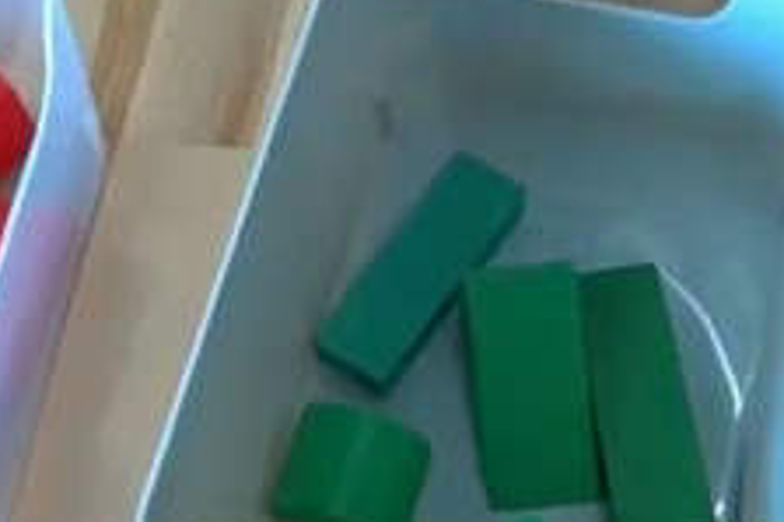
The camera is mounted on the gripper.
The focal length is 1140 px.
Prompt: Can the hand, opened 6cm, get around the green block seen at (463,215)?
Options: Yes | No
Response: Yes

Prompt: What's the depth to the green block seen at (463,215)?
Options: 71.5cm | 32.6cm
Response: 32.6cm

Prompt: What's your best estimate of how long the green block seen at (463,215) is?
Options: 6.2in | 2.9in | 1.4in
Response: 2.9in

